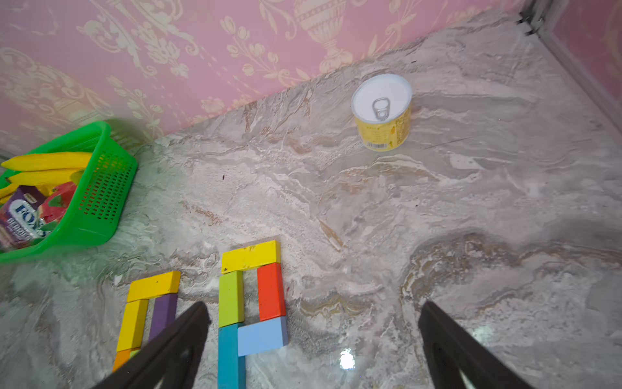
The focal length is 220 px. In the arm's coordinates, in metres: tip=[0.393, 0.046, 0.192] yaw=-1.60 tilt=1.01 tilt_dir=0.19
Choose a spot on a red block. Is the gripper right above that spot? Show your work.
Red block: pixel (269, 273)
Where the gripper would land: (365, 319)
Error right in the picture ≈ -0.116 m
Error up in the picture ≈ 0.050 m
Picture right, in the arm's axes = (cos(yaw), sin(yaw)) = (cos(-1.60), sin(-1.60)) = (-0.029, -1.000)
Picture up, in the arm's axes = (-sin(yaw), cos(yaw)) = (1.000, -0.029)
Move = error right × picture right + error up × picture up = -0.116 × (-0.029, -1.000) + 0.050 × (1.000, -0.029) = (0.053, 0.115) m
Goal = tip + move = (0.393, 0.046) + (0.053, 0.115) = (0.446, 0.161) m
Length of the move = √(0.053² + 0.115²) = 0.127 m
Lined up (within 0.02 m)? 0.127 ≥ 0.02, so no
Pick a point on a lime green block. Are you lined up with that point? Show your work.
Lime green block: pixel (232, 284)
Where the gripper would land: (365, 319)
Error right in the picture ≈ -0.173 m
Error up in the picture ≈ 0.039 m
Picture right, in the arm's axes = (cos(yaw), sin(yaw)) = (cos(-1.60), sin(-1.60)) = (-0.029, -1.000)
Picture up, in the arm's axes = (-sin(yaw), cos(yaw)) = (1.000, -0.029)
Move = error right × picture right + error up × picture up = -0.173 × (-0.029, -1.000) + 0.039 × (1.000, -0.029) = (0.044, 0.172) m
Goal = tip + move = (0.393, 0.046) + (0.044, 0.172) = (0.437, 0.218) m
Length of the move = √(0.044² + 0.172²) = 0.178 m
Lined up (within 0.02 m)? 0.178 ≥ 0.02, so no
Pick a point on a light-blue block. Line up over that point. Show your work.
Light-blue block: pixel (262, 336)
Where the gripper would land: (365, 319)
Error right in the picture ≈ -0.120 m
Error up in the picture ≈ -0.017 m
Picture right, in the arm's axes = (cos(yaw), sin(yaw)) = (cos(-1.60), sin(-1.60)) = (-0.029, -1.000)
Picture up, in the arm's axes = (-sin(yaw), cos(yaw)) = (1.000, -0.029)
Move = error right × picture right + error up × picture up = -0.120 × (-0.029, -1.000) + (-0.017) × (1.000, -0.029) = (-0.014, 0.120) m
Goal = tip + move = (0.393, 0.046) + (-0.014, 0.120) = (0.379, 0.166) m
Length of the move = √((-0.014)² + 0.120²) = 0.121 m
Lined up already (within 0.02 m)? 0.121 ≥ 0.02, so no
